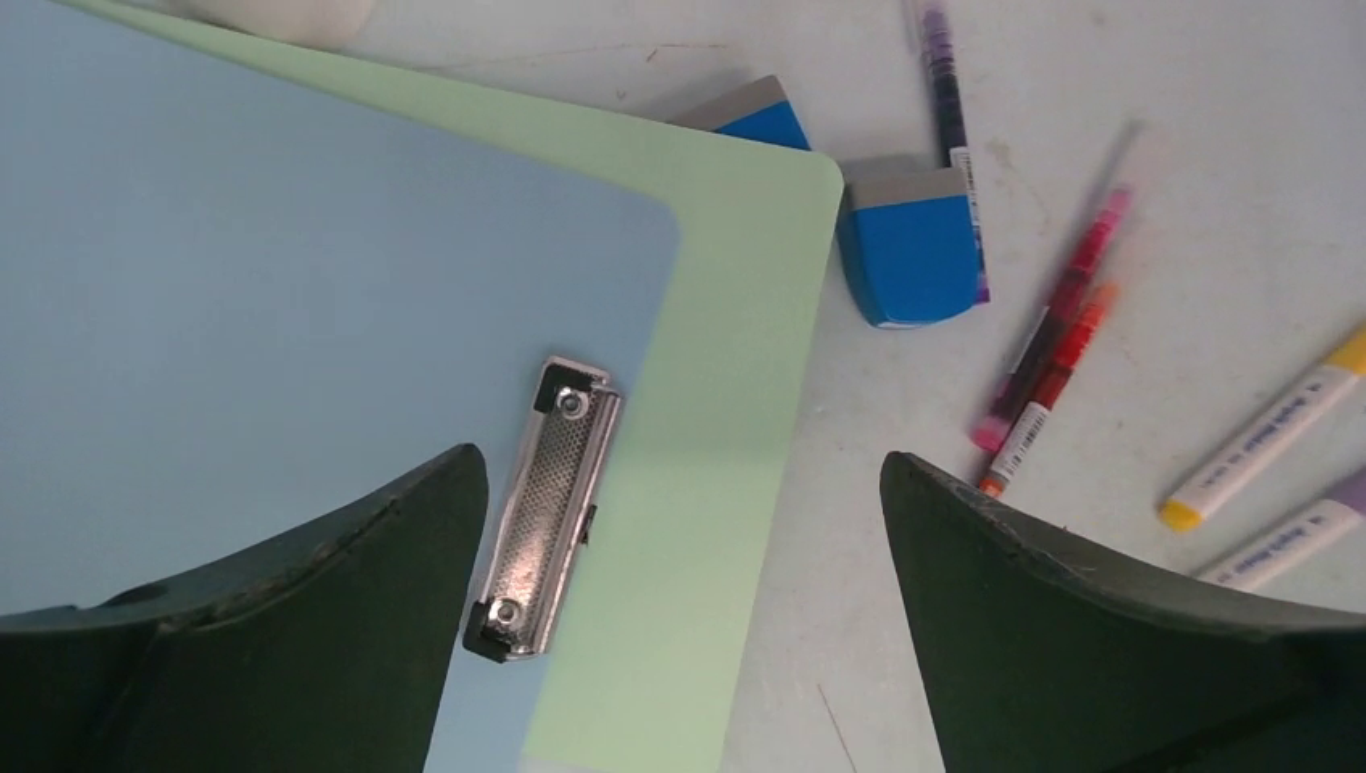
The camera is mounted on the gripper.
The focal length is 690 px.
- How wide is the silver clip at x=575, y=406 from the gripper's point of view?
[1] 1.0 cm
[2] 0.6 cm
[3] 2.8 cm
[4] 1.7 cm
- 3
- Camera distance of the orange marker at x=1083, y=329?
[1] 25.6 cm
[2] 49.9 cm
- 1
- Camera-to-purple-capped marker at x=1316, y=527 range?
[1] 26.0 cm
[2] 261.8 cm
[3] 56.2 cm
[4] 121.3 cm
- 1
